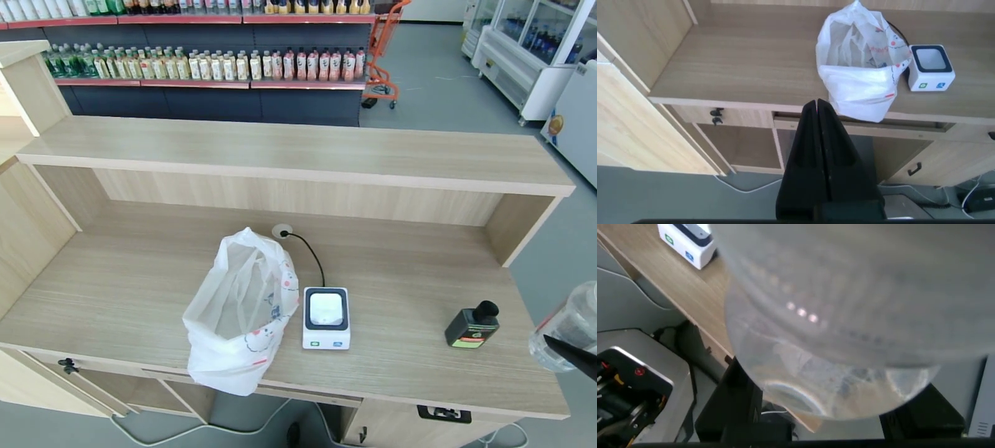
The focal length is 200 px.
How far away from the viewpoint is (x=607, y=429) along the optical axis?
0.694 m
